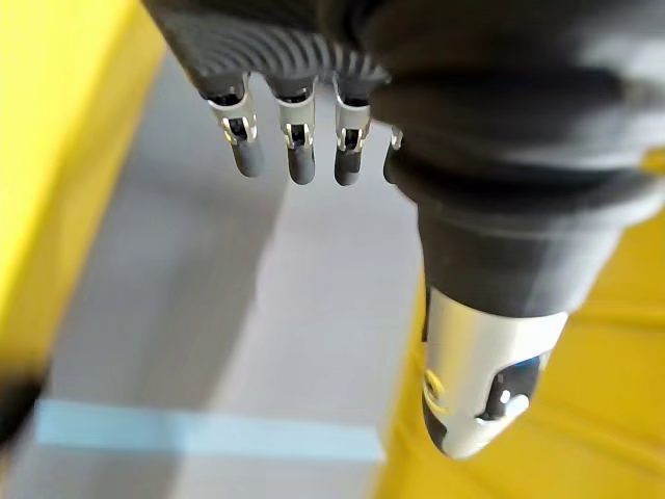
Question: Estimate depth: the spot at column 487, row 361. Tell me briefly.
Answer: 3.1 inches, roughly.

Question: Report the point-to-point distance between the spot at column 540, row 272 and the spot at column 458, row 362. Tell me briefly.
Answer: Estimated: 1.4 inches.

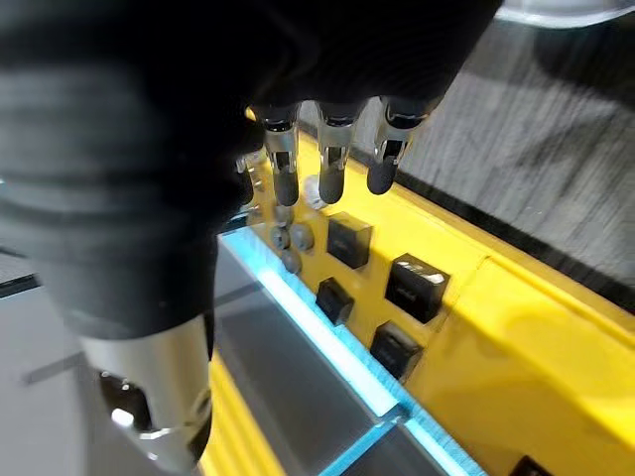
Question: Estimate depth: the spot at column 449, row 182. Tell me briefly.
Answer: 26.2 inches, roughly.

Question: Report the point-to-point distance between the spot at column 407, row 316 and the spot at column 128, row 351. Tell me briefly.
Answer: Estimated: 24.1 inches.

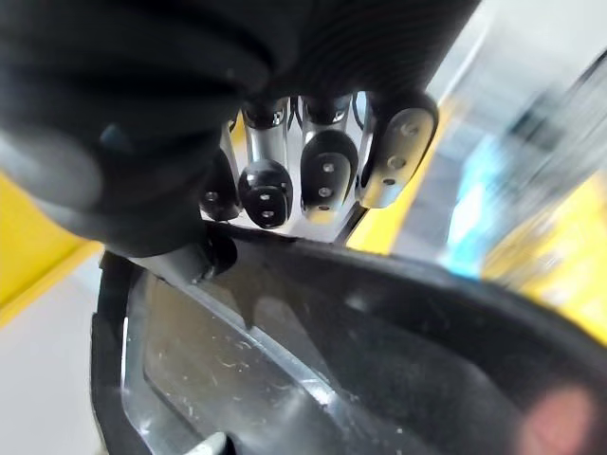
Question: Estimate depth: the spot at column 202, row 377. Tell me briefly.
Answer: 4.8 inches, roughly.

Question: Report the point-to-point distance between the spot at column 398, row 296 and the spot at column 229, row 227. Tell me briefly.
Answer: Estimated: 2.1 inches.

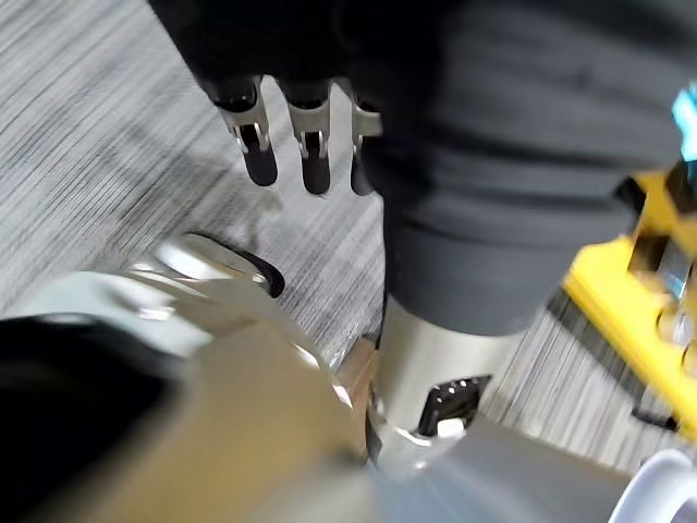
Question: Estimate depth: the spot at column 328, row 71. Tell me briefly.
Answer: 3.2 inches, roughly.

Question: Report the point-to-point distance between the spot at column 328, row 71 and the spot at column 363, row 85. Tell me briefly.
Answer: Estimated: 0.6 inches.

